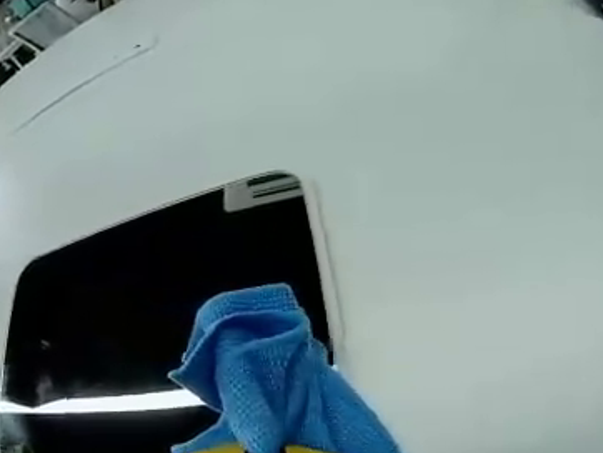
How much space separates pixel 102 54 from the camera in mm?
454

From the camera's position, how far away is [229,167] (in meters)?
0.211

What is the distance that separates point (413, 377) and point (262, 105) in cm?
19.9

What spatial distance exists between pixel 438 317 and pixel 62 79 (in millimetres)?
639

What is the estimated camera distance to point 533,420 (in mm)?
104

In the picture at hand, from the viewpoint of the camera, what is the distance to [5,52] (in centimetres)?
228.8

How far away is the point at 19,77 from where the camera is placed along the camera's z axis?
718 millimetres

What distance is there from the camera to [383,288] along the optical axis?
5.84 inches

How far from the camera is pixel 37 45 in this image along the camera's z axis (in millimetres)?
1528

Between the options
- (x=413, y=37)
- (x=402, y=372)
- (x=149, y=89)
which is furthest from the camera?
(x=149, y=89)

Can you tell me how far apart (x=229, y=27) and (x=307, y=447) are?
404 mm

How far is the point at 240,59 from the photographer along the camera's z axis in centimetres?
29.3

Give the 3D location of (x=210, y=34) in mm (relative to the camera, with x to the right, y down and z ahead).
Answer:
(-93, -228, 354)

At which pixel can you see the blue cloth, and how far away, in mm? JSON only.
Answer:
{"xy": [272, 372], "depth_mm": 96}

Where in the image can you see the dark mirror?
(110, 327)

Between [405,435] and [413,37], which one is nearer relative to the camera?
[405,435]

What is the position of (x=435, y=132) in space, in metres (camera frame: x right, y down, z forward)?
(0.081, -0.058, 0.195)

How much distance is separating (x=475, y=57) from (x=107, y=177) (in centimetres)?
30.8

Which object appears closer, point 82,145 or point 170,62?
point 82,145

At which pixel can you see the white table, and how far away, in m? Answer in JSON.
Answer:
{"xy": [493, 185], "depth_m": 0.168}
